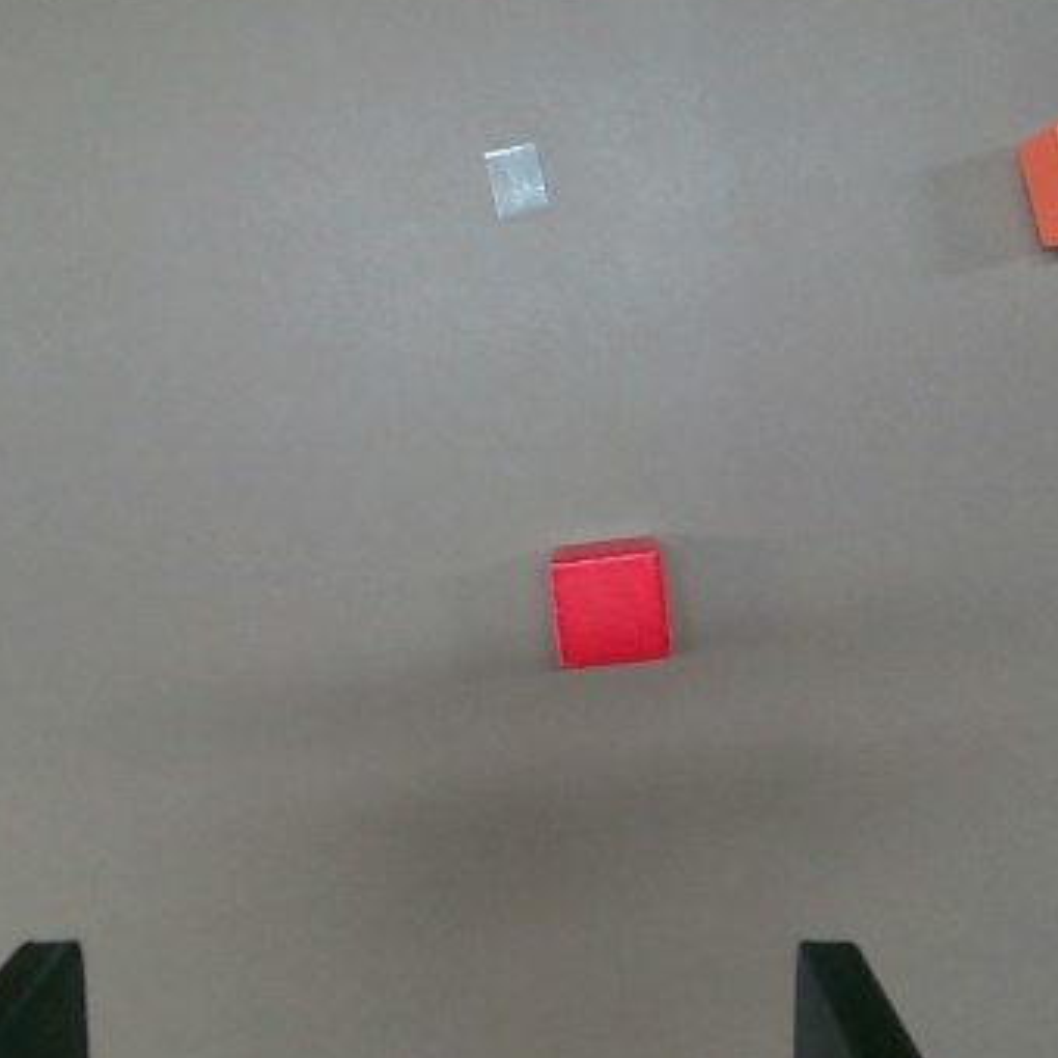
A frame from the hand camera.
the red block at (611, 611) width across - 48 millimeters
